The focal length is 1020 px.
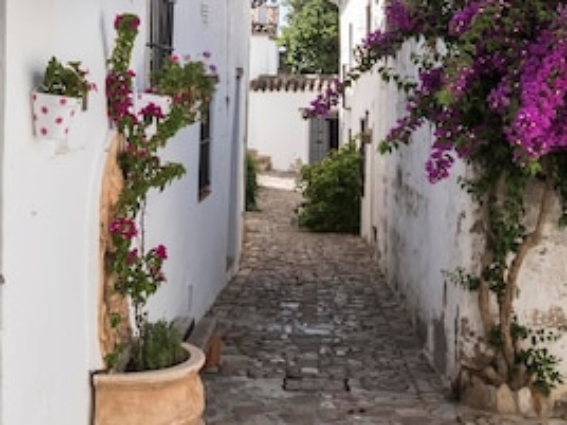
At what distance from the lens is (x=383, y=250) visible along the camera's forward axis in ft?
47.3

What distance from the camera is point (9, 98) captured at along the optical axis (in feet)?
15.2

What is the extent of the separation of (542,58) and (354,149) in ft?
42.6

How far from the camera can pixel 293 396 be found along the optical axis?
8.35 m

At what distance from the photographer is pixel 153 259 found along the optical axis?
21.4 feet

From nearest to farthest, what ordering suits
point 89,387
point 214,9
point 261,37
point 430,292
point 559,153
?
point 89,387 < point 559,153 < point 430,292 < point 214,9 < point 261,37

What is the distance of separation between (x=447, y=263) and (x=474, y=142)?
67.2 inches

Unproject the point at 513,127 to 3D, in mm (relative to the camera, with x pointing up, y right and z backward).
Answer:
(555, 1480, -6739)

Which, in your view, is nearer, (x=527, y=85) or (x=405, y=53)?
(x=527, y=85)

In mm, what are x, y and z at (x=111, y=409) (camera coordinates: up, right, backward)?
(-1175, -1034, -6115)

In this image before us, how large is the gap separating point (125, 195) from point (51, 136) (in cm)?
143

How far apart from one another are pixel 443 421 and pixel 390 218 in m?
5.76

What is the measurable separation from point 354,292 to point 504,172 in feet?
17.7

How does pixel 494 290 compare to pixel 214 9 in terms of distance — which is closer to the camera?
pixel 494 290

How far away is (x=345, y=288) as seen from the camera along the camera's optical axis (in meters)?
13.3

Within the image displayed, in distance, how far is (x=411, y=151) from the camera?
11349 mm

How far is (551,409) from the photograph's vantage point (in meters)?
8.10

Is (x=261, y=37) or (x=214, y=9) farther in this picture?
(x=261, y=37)

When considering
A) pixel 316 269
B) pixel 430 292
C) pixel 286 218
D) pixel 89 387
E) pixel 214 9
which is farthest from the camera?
pixel 286 218

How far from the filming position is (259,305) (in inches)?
476

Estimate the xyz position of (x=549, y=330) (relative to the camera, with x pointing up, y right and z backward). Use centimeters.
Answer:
(-91, 205, -824)

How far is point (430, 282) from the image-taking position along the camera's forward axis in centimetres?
982

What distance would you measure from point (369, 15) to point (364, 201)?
12.0 ft
